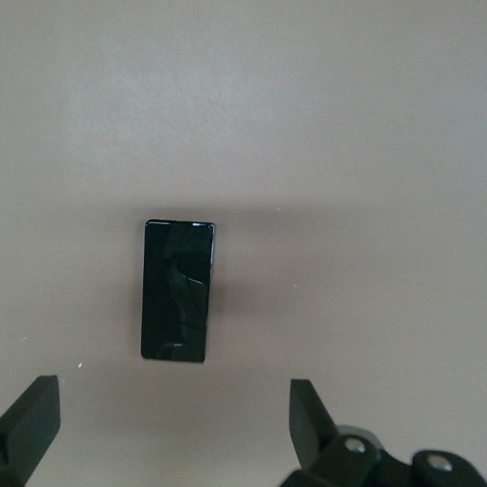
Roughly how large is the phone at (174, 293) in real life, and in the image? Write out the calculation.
True size ≈ 15.7 cm
Edge pixels: (170, 360), (180, 221)
Size in pixels = √((180 − 170)² + (360 − 221)²) = 139 px
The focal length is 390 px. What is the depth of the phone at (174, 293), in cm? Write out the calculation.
Distance = focal length × true size ÷ size in pixels = 390 × 15.7 ÷ 139 = 44.1 cm
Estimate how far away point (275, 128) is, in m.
0.394
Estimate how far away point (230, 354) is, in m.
0.449
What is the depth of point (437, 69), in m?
0.383
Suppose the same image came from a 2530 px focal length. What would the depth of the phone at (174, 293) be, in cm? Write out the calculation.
Distance = focal length × true size ÷ size in pixels = 2530 × 15.7 ÷ 139 = 285.8 cm
